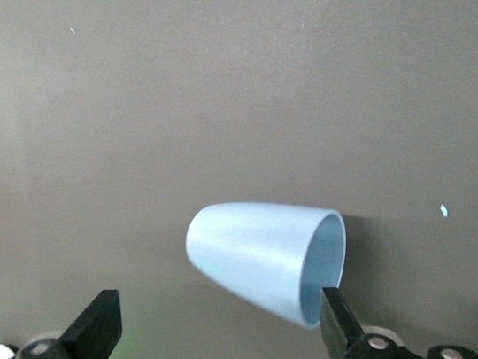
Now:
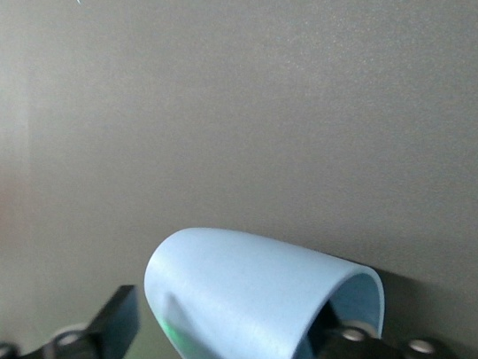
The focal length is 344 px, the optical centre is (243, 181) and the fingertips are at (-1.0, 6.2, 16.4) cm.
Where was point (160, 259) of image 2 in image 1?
[197, 231]
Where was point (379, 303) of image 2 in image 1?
[342, 235]
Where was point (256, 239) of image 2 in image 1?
[264, 205]
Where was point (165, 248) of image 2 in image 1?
[197, 222]
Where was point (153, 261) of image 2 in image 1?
[191, 234]
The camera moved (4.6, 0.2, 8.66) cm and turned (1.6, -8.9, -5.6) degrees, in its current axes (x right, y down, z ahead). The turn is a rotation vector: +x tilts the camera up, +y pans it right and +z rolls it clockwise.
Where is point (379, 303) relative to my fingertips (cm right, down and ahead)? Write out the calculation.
Same point in image 1: (342, 235)
Lens distortion: small
Without the rotation = (342, 235) rotated by (-1.6, 8.9, 5.6) degrees = (397, 261)
Shift in y = 261 - 303 = -42 px
Pixels from centre = 261 - 181 = 80 px
Depth = (focal length * move down - pixels from centre * move ahead) / shift = (344 * 0.2 - 80 * 8.66) / (-42) = (68.8 - 692.8) / (-42) = -624 / (-42) = 14.9 cm
Right of the camera = (x - centre x) * depth / focal length = (379 - 243) * 14.9 / 344 = 5.9 cm
Down from the camera = (y - centre y) * depth / focal length = (303 - 181) * 14.9 / 344 = 5.3 cm
Offset = (right, down, depth) - fingertips = (5.9, 5.3, 14.9) - (-1.0, 6.2, 16.4) = (6.9, -0.9, -1.5) cm
Between the fingers? no
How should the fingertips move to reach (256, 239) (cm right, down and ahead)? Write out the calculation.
Same point in image 1: (264, 205)
Lens distortion: small
Without the rotation = (264, 205) rotated by (-1.6, 8.9, 5.6) degrees = (316, 220)
Shift in x = 316 - 256 = 60 px
Pixels from centre = 316 - 243 = 73 px
Depth = (focal length * move right - pixels from centre * move ahead) / shift = (344 * 4.6 - 73 * 8.66) / 60 = (1582.4 - 632.18) / 60 = 950.22 / 60 = 15.8 cm
Right of the camera = (x - centre x) * depth / focal length = (256 - 243) * 15.8 / 344 = 0.6 cm
Down from the camera = (y - centre y) * depth / focal length = (239 - 181) * 15.8 / 344 = 2.7 cm
Offset = (right, down, depth) - fingertips = (0.6, 2.7, 15.8) - (-1.0, 6.2, 16.4) = (1.6, -3.5, -0.6) cm
Between the fingers? no
